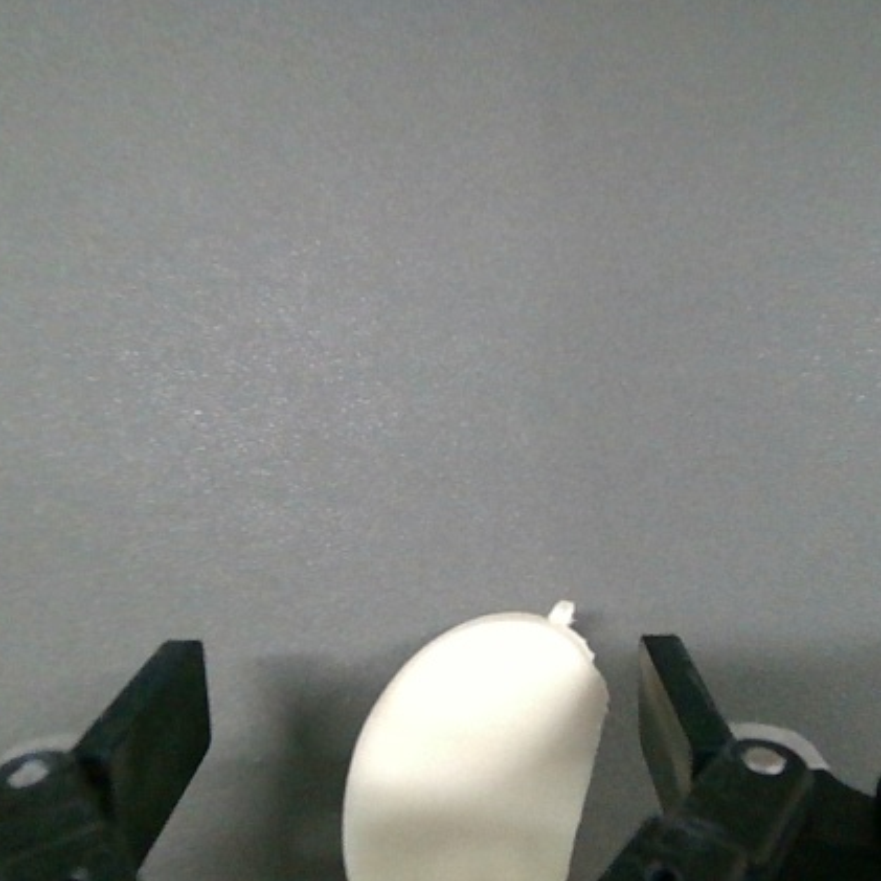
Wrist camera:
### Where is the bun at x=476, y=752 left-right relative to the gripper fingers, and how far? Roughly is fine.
1 cm to the right.

